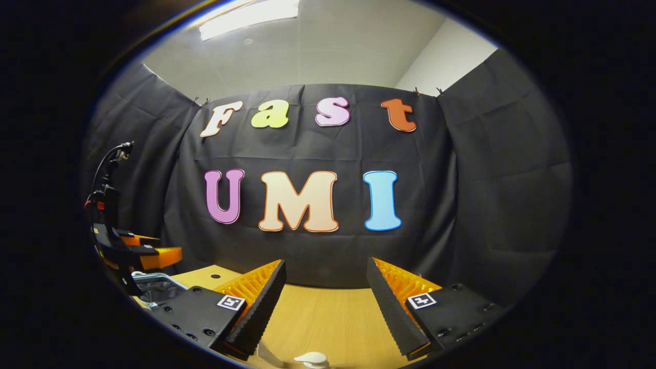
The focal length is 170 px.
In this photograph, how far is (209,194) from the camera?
732 mm

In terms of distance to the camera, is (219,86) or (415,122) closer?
(415,122)

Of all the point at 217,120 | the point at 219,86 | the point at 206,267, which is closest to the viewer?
the point at 206,267

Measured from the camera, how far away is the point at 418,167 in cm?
79.9

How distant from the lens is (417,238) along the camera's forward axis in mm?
745

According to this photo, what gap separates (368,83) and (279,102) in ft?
6.30

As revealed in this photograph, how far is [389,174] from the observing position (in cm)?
79.4

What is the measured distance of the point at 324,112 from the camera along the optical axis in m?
0.88

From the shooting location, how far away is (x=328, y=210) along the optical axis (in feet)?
2.46

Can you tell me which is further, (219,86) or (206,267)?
(219,86)

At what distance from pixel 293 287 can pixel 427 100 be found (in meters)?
1.62

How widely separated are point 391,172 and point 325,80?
215.8 cm

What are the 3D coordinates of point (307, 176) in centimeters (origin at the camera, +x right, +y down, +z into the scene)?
(-10.3, -6.8, 78.7)

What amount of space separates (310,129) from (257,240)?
0.73 meters

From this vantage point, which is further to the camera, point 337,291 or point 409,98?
point 409,98

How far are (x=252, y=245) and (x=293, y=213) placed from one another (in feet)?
0.95

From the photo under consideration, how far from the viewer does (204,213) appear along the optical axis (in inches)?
28.58

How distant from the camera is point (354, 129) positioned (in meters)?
0.85

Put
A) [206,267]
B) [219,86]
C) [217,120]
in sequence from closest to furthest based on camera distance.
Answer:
[206,267] < [217,120] < [219,86]

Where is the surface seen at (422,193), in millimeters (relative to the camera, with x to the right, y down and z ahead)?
(498, 31, 766)

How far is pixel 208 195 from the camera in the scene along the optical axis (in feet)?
2.40

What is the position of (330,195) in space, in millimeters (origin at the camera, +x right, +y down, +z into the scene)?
(9, 36, 764)

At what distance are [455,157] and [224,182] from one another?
1.39 metres
